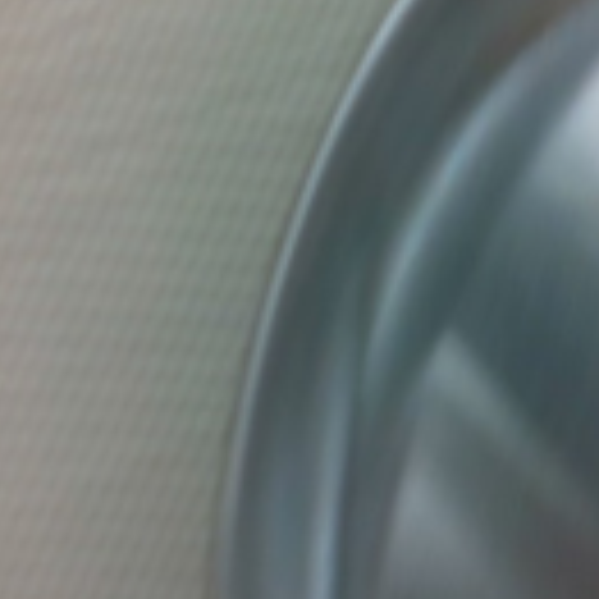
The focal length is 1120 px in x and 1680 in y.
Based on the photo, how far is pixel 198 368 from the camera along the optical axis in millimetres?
151

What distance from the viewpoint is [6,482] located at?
154mm

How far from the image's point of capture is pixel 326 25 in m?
0.147

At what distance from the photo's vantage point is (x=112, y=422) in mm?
152

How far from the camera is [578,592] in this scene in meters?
0.123

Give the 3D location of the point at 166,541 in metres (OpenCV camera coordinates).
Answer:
(-0.018, 0.022, 0.152)

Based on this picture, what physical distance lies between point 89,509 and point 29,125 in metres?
0.035

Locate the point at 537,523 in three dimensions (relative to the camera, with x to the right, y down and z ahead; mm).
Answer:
(26, 17, 123)

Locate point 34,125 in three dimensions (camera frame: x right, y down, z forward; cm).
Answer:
(-3.5, -1.5, 15.1)

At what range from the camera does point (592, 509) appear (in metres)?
0.122

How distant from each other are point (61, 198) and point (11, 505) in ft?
0.092

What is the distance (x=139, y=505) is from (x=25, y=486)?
15mm

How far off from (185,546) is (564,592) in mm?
53

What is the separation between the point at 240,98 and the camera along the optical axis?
0.487 feet

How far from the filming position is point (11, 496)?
0.154m

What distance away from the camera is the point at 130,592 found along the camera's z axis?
0.502 feet
